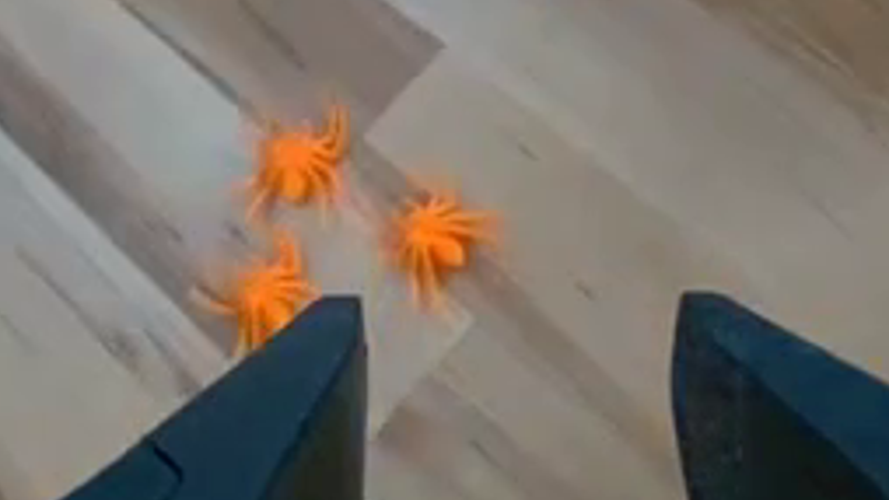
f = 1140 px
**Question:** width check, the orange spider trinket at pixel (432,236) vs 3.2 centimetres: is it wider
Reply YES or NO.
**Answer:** NO.

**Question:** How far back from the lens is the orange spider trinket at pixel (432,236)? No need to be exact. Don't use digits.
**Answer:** Twenty-six centimetres.

